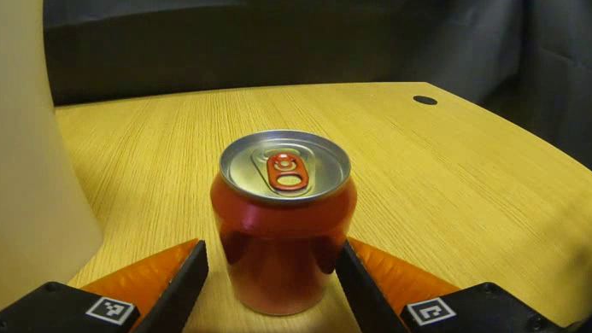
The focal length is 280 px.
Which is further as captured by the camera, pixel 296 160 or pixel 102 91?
pixel 102 91

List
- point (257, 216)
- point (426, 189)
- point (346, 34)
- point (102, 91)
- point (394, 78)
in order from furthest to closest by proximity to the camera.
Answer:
1. point (394, 78)
2. point (346, 34)
3. point (102, 91)
4. point (426, 189)
5. point (257, 216)

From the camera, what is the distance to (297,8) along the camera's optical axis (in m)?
0.41

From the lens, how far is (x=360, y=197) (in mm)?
249

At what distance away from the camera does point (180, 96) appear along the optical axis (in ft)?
1.49

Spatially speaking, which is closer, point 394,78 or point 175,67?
point 175,67

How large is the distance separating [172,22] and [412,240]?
47.6 centimetres

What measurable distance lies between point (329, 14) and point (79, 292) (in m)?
0.55

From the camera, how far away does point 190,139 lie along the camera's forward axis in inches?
12.94

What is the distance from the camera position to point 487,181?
276 mm

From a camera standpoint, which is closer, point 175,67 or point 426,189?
point 426,189

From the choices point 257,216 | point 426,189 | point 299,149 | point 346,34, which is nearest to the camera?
point 257,216

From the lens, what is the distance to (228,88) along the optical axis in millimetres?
491

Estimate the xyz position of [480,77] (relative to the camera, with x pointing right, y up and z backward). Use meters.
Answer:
(0.554, 0.278, -0.634)

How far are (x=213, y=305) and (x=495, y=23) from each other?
0.91 meters

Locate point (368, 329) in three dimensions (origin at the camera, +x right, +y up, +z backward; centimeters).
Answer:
(3.1, -7.8, -9.3)

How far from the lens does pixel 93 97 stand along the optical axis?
0.41 metres

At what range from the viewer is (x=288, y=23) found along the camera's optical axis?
431mm

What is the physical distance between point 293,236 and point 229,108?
1.179 feet

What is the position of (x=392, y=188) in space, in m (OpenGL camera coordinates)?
(0.097, -0.026, -0.262)

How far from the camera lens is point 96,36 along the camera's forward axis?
1.041ft

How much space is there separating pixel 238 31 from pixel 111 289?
1.519ft

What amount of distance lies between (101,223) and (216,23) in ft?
1.28
